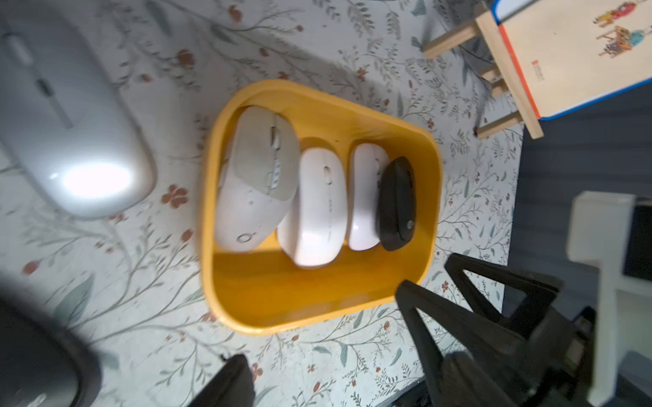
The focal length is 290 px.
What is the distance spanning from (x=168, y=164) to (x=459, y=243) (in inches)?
17.04

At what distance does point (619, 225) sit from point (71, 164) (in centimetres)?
27.2

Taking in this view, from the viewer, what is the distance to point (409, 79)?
1.151 feet

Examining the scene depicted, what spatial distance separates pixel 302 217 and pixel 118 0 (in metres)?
0.18

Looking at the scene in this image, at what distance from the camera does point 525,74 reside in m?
0.34

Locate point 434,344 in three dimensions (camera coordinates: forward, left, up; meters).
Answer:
(0.169, -0.066, -0.080)

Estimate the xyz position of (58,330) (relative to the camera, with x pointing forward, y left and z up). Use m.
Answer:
(0.181, 0.159, -0.071)

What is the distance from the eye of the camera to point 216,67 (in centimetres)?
22.3

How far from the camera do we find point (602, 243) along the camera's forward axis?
0.12 m

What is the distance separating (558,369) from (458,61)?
40.1 cm

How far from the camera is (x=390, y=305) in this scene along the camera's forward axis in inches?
14.86

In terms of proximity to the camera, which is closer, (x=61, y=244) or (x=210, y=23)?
(x=61, y=244)

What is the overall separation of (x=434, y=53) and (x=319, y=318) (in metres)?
0.32

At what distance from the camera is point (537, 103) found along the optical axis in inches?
14.50

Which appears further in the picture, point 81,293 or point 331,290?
point 331,290

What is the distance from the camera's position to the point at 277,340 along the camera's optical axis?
11.08 inches

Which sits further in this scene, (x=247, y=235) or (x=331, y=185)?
(x=331, y=185)

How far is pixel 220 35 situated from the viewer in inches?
8.76

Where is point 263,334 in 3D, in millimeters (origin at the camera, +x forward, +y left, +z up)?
(197, 41, -84)

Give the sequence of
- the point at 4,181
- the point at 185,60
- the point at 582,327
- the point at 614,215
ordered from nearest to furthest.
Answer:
the point at 614,215
the point at 582,327
the point at 4,181
the point at 185,60

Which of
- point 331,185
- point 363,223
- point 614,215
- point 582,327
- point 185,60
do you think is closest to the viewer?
point 614,215

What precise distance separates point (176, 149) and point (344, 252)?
0.19 metres

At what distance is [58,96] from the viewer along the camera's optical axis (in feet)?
0.52
